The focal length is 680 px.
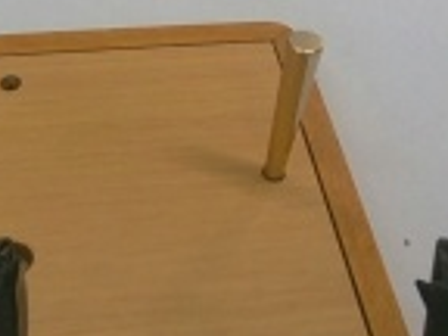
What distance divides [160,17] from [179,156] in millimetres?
86

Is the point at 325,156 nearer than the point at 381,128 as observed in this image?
Yes

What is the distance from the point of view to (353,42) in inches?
9.78

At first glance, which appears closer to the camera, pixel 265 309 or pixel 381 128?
pixel 265 309

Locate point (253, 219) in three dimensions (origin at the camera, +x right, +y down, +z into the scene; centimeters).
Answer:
(0.7, 1.3, 16.8)

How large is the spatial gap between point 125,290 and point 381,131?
0.354ft

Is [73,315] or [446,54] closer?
[73,315]

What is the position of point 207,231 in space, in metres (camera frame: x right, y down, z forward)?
(-0.004, 0.016, 0.164)

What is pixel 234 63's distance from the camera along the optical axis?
20.2 cm

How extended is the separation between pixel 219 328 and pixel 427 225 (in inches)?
3.20

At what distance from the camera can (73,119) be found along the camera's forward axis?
18.2 centimetres

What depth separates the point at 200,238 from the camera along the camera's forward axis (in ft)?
0.534

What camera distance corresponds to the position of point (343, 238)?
16.7 cm

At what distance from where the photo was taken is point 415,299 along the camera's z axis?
7.23 inches

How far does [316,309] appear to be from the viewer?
0.154m

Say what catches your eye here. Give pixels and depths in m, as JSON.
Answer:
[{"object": "board", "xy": [20, 216], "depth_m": 0.161}]

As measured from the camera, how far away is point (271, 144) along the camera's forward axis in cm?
17.0

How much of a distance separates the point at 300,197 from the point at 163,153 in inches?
1.45
